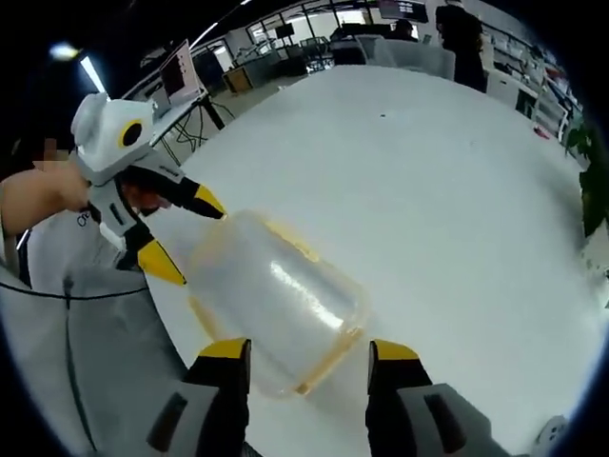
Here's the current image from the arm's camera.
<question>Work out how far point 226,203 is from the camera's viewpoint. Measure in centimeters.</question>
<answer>roughly 33.8 cm</answer>
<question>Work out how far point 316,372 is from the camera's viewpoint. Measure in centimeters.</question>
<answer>roughly 17.4 cm</answer>
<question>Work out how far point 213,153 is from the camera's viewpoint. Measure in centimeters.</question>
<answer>roughly 47.2 cm</answer>
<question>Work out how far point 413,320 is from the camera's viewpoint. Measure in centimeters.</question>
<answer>roughly 17.3 cm</answer>
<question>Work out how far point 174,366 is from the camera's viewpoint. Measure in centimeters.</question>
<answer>roughly 22.2 cm</answer>
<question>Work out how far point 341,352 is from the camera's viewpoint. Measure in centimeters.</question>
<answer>roughly 17.9 cm</answer>
